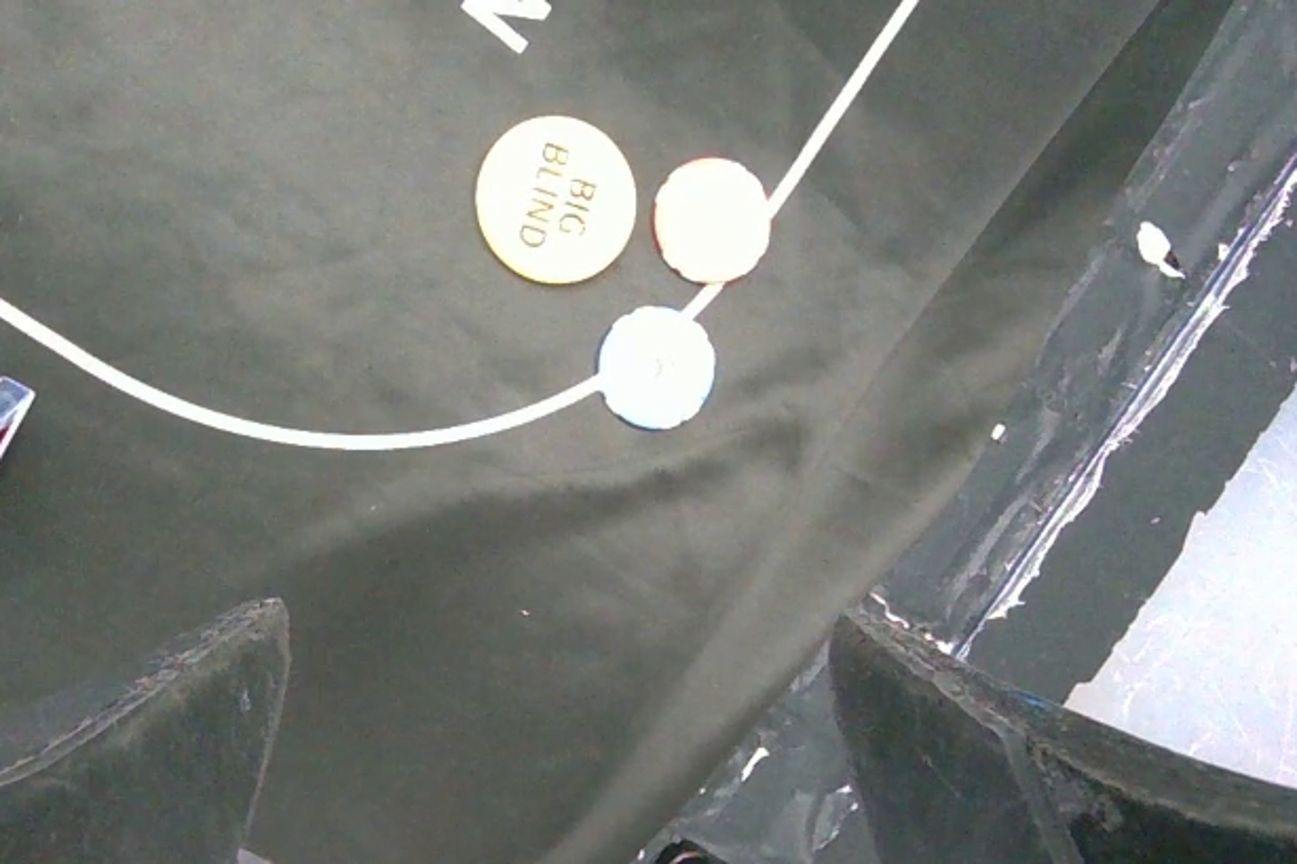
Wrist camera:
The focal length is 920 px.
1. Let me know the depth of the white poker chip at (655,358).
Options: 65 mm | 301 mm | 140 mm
301 mm
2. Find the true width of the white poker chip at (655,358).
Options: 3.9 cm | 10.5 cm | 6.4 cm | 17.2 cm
3.9 cm
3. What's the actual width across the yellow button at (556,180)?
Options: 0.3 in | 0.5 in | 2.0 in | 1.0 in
2.0 in
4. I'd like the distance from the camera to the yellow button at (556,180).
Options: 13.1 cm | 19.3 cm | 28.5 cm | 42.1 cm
28.5 cm
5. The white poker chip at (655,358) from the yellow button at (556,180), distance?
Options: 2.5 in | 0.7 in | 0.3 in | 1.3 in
2.5 in
